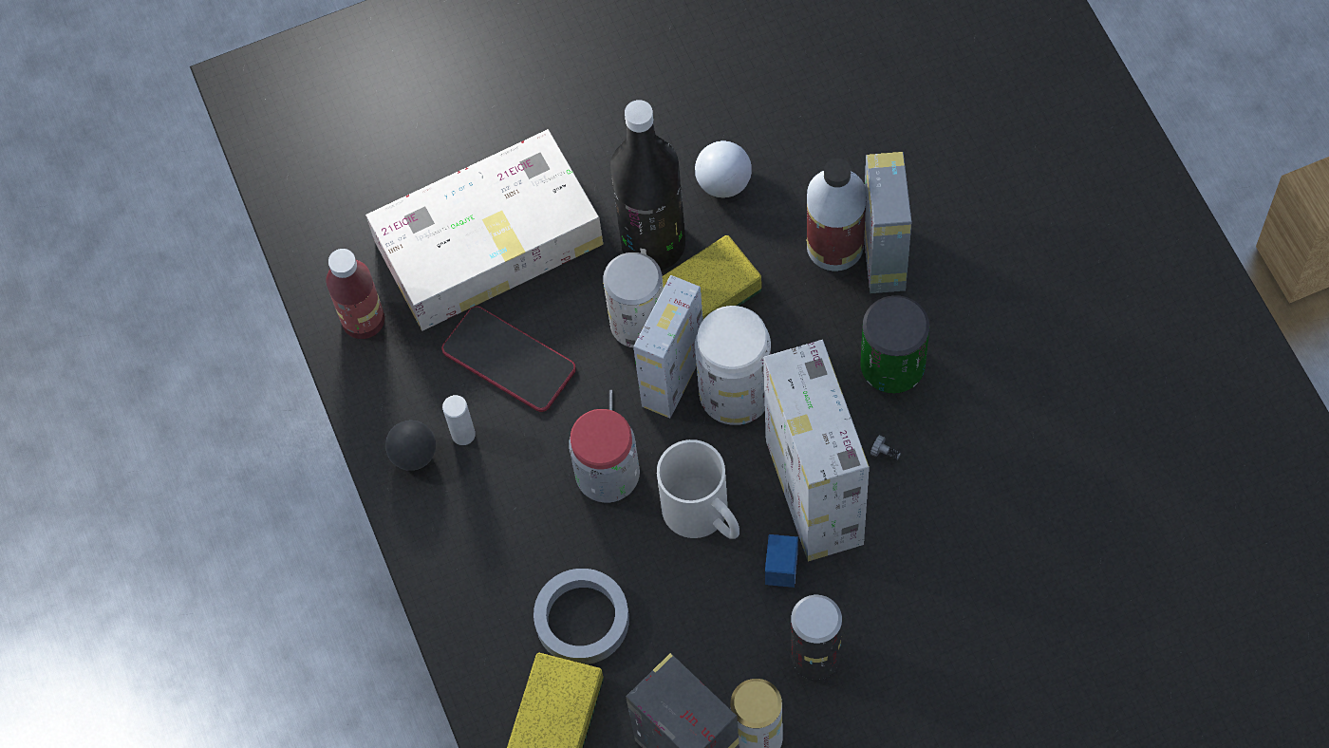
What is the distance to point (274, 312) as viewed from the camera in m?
3.822

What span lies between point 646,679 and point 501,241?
1.938 ft

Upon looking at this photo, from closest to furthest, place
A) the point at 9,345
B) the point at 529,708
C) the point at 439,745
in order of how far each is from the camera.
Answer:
the point at 529,708, the point at 439,745, the point at 9,345

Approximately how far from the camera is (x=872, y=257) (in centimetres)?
280.4

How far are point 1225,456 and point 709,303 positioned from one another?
0.605 m

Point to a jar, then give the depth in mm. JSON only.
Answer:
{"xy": [732, 364], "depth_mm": 2690}

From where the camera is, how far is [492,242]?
2.862 metres

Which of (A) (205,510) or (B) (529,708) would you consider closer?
(B) (529,708)

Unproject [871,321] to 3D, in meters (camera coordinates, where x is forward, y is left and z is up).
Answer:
(2.751, -0.229, 0.058)

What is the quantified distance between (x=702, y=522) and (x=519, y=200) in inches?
17.57

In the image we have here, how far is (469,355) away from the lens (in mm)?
2870

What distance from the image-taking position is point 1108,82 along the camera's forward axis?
298.9cm

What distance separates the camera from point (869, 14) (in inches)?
119.87

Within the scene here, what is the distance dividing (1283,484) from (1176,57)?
1329mm

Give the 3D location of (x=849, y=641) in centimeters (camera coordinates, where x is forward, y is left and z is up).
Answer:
(271.4, -20.2, -29.2)

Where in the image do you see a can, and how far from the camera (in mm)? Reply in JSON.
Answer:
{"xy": [894, 344], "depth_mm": 2738}

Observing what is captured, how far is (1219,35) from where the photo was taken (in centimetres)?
394.5

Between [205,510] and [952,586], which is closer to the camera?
[952,586]

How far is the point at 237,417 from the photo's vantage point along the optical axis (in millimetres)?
3752
